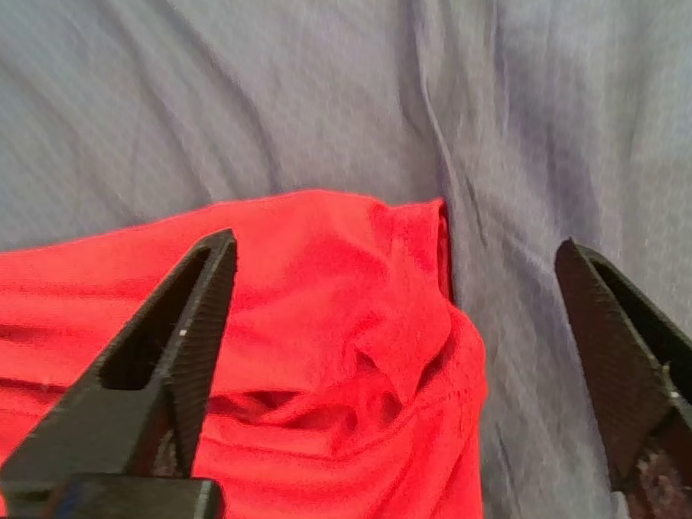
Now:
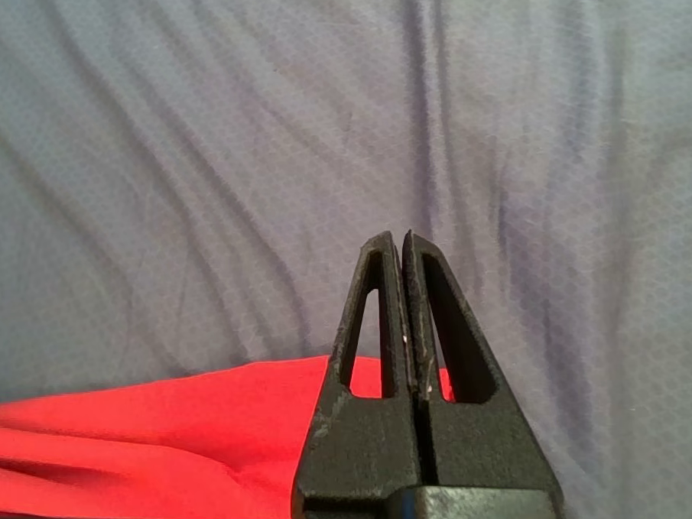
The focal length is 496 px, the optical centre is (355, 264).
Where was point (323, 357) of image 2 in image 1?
[293, 194]
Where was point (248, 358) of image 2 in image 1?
[210, 200]
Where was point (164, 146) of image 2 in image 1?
out of view
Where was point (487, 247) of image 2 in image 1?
[482, 73]
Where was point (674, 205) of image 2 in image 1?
out of view
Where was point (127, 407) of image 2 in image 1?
[77, 260]
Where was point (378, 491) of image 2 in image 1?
on the gripper
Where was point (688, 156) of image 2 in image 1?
out of view
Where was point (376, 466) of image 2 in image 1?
on the gripper
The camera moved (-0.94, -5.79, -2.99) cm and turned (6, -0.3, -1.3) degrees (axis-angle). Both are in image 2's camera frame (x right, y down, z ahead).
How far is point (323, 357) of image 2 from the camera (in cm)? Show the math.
Match in image 1: (293, 194)
Lens distortion: small
Corrected for the turn = (293, 194) rotated by (-6, 0.3, 1.3) degrees = (297, 245)
Shift in y = 245 - 357 = -112 px
Pixels from centre = 245 - 264 = -19 px
Depth = (focal length × move down - pixels from centre × move ahead) / shift = (496 × (-5.79) - (-19) × (-2.99)) / (-112) = (-2871.84 - 56.81) / (-112) = -2928.65 / (-112) = 26.1 cm
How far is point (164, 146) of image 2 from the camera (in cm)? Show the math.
Match in image 1: out of view, so can't triangulate
Depth ≈ 32.7 cm
